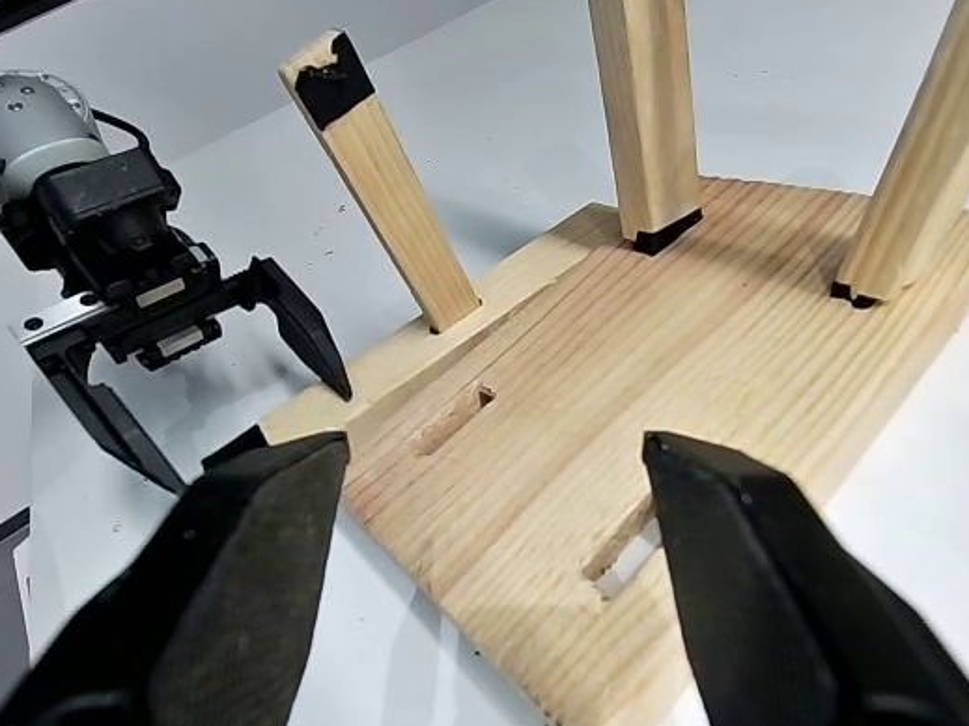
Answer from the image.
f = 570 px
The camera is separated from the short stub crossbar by 8.6 inches.
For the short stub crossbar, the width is 1.0 inches.
